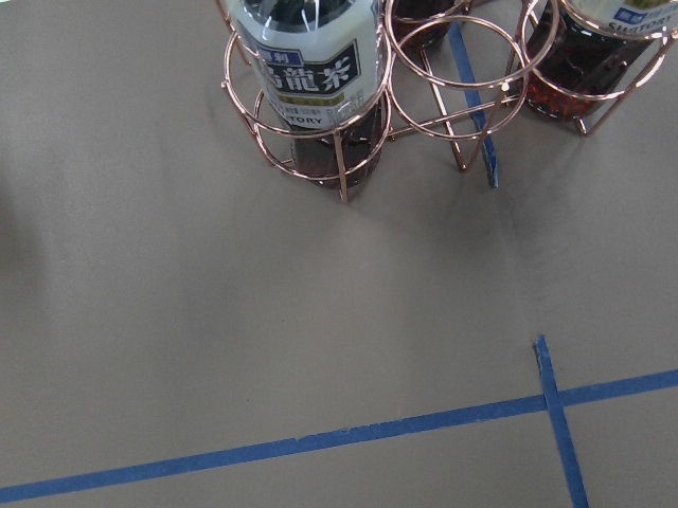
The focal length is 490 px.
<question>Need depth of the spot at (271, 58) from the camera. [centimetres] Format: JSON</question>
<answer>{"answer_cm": 20}</answer>
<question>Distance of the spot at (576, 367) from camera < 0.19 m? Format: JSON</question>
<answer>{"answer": false}</answer>
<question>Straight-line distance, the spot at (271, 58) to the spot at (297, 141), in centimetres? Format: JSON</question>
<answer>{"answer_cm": 9}</answer>
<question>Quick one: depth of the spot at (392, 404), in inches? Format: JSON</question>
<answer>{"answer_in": 13}</answer>
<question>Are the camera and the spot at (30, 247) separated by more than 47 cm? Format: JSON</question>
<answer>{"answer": false}</answer>
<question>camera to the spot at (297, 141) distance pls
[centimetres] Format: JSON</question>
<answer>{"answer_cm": 29}</answer>
